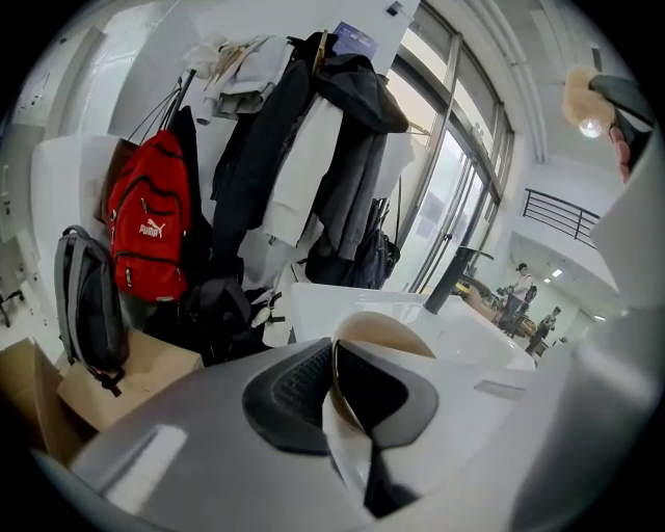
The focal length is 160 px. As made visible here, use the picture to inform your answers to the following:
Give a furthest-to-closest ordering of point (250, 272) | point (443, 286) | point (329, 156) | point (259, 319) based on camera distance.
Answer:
point (250, 272) > point (259, 319) > point (329, 156) > point (443, 286)

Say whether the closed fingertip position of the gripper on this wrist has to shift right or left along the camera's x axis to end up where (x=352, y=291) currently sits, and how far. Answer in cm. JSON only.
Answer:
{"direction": "right", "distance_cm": 3.4}

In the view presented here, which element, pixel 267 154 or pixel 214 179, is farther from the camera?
pixel 214 179

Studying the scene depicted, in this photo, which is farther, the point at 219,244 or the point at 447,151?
the point at 447,151

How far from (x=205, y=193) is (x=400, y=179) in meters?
1.01

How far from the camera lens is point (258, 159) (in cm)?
36.8

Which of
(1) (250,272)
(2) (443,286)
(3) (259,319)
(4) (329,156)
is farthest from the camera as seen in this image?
(1) (250,272)

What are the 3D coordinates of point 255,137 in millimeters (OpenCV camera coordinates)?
(-207, -346, 339)

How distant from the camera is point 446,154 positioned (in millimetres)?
1417

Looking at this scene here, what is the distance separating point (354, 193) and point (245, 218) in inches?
15.18

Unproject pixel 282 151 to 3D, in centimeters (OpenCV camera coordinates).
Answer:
(-13.7, -31.8, 38.0)

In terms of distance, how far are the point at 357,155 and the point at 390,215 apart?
1.15 metres

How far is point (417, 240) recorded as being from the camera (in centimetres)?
181.9

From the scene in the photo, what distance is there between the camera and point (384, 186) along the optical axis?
0.70 meters

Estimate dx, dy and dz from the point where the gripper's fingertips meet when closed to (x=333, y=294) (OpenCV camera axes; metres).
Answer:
(-0.003, 0.001, 0.150)

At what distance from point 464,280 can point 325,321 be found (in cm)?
34.6

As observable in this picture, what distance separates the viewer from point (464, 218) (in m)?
2.01

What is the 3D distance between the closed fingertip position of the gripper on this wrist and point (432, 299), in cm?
35.7

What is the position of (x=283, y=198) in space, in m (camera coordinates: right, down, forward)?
(-0.129, -0.175, 0.401)

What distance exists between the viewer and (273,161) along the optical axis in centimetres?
38.5

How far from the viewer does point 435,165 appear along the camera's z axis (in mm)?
1403

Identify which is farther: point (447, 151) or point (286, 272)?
point (447, 151)

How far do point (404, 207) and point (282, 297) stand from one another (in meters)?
1.50

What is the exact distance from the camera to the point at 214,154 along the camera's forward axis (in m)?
0.57

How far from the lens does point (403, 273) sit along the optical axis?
2.02 metres

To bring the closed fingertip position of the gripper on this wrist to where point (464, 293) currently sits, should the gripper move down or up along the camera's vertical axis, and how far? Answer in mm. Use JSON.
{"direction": "down", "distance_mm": 526}

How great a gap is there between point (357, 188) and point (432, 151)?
61.04 inches
